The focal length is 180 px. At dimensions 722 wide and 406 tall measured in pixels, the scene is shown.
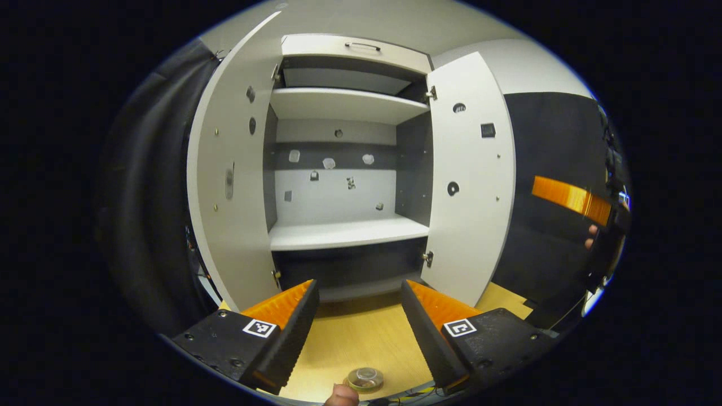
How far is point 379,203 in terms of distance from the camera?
75.8cm

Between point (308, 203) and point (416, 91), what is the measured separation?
0.639m

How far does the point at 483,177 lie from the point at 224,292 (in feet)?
1.673

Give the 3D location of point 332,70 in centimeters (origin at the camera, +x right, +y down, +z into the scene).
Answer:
(-9.7, -53.9, 45.3)

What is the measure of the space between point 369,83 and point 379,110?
202mm

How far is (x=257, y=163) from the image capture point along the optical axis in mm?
319

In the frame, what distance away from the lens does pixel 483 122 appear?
29.5cm

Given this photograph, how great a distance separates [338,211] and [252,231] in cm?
43.5

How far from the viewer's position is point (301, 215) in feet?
2.179

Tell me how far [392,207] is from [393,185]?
11.0cm

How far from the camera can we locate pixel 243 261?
228mm

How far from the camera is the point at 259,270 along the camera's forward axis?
0.297 metres

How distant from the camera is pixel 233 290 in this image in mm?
169

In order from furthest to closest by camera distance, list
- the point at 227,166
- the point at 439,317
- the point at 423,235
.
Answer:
the point at 423,235, the point at 227,166, the point at 439,317

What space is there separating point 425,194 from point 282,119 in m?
0.608

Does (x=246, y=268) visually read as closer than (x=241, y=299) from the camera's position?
No

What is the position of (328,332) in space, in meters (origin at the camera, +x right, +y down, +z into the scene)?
(-0.098, 0.439, 0.415)

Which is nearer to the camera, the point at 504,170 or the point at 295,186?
the point at 504,170

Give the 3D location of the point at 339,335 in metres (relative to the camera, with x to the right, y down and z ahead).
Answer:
(-0.061, 0.440, 0.408)

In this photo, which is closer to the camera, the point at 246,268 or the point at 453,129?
the point at 246,268

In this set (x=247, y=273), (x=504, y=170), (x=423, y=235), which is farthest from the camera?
(x=423, y=235)

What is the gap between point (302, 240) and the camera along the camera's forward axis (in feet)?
1.517

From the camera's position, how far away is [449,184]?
43.2 centimetres
